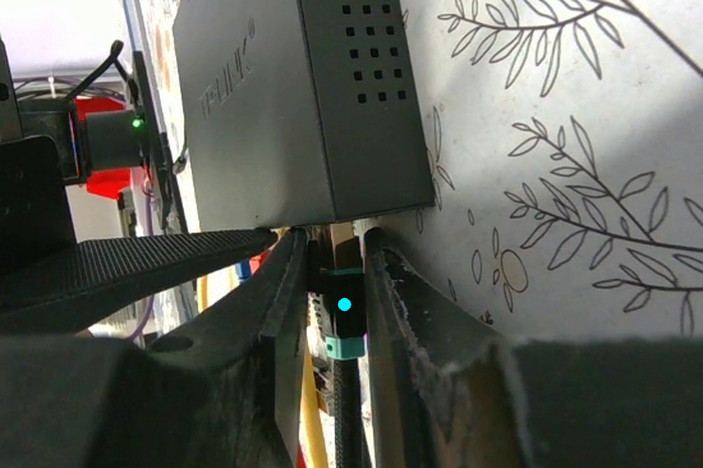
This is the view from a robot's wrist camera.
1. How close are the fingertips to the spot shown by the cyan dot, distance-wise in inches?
0.8 inches
